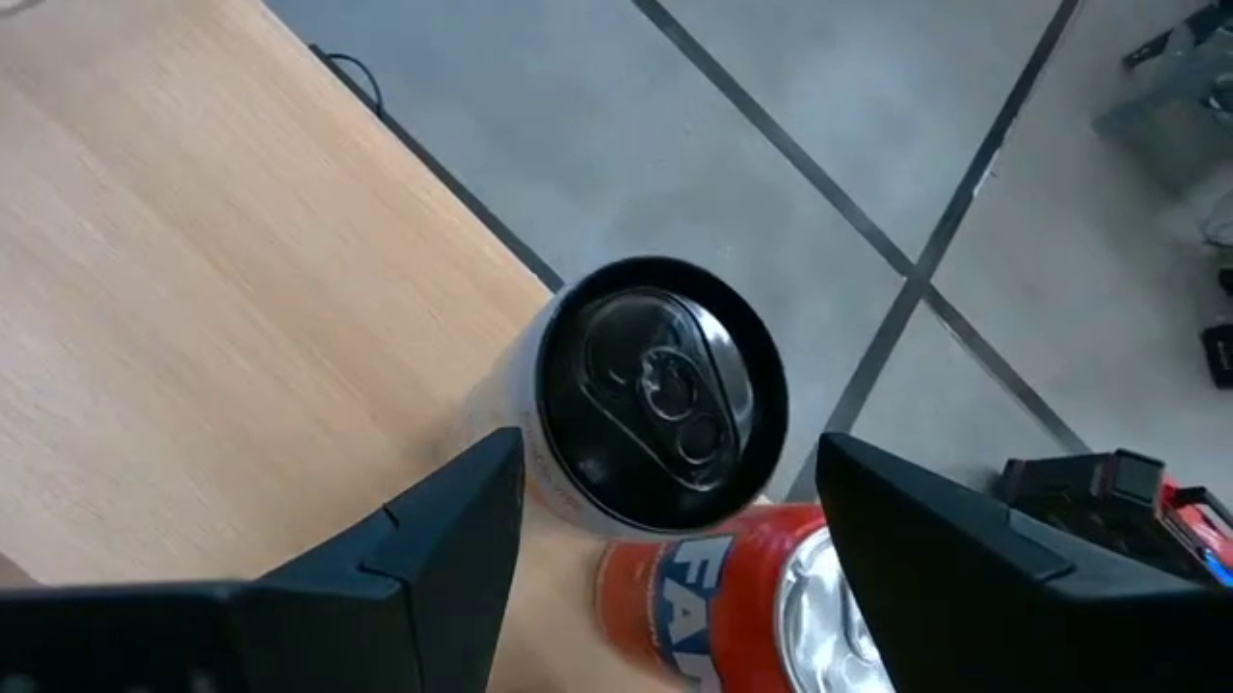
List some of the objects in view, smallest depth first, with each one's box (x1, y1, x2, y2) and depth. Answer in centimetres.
1. white can with black top: [460, 258, 788, 541]; 11.7 cm
2. red soda can: [595, 504, 892, 693]; 15.9 cm

